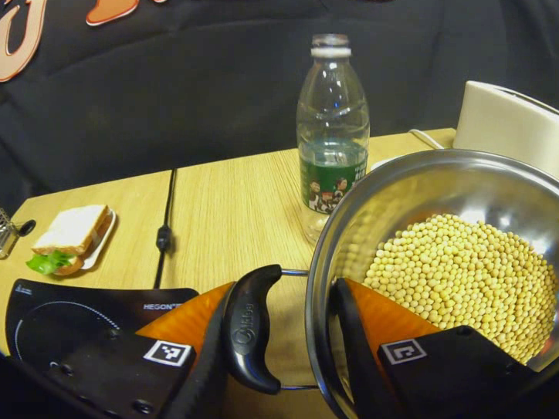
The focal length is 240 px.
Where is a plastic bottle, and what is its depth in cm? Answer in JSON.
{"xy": [333, 109], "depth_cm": 16.5}
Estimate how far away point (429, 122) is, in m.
0.533
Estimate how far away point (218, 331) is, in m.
0.080
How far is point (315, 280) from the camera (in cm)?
11.1
